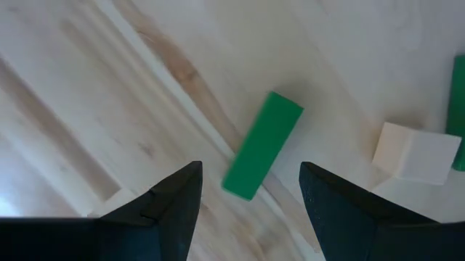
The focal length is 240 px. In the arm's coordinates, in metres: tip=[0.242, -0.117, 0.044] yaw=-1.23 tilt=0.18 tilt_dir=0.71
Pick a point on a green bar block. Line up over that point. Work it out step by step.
Green bar block: at (262, 144)
Spot straight below the gripper: (254, 148)
Offset right in the picture: about 0.005 m
Offset up in the picture: about 0.002 m
Picture right, in the arm's axes = (cos(yaw), sin(yaw)) = (cos(-1.23), sin(-1.23)) = (0.334, -0.942)
Picture up, in the arm's axes = (-sin(yaw), cos(yaw)) = (0.942, 0.334)
Move = offset right * picture right + offset up * picture up = 0.005 * (0.334, -0.942) + 0.002 * (0.942, 0.334) = (0.004, -0.004) m
Target = tip + move = (0.242, -0.117) + (0.004, -0.004) = (0.246, -0.121) m
Length of the move = sqrt(0.004^2 + (-0.004)^2) = 0.006 m
Lined up to begin with (within 0.02 m)? 0.006 < 0.02, so yes
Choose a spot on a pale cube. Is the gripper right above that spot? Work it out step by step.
Pale cube: at (410, 152)
Spot straight below the gripper: (254, 148)
Offset right in the picture: about 0.096 m
Offset up in the picture: about 0.000 m
Picture right, in the arm's axes = (cos(yaw), sin(yaw)) = (cos(-1.23), sin(-1.23)) = (0.334, -0.942)
Picture up, in the arm's axes = (-sin(yaw), cos(yaw)) = (0.942, 0.334)
Move = offset right * picture right + offset up * picture up = 0.096 * (0.334, -0.942) + 0.000 * (0.942, 0.334) = (0.032, -0.090) m
Target = tip + move = (0.242, -0.117) + (0.032, -0.090) = (0.274, -0.207) m
Length of the move = sqrt(0.032^2 + (-0.090)^2) = 0.096 m
Lined up (within 0.02 m)? 0.096 >= 0.02, so no
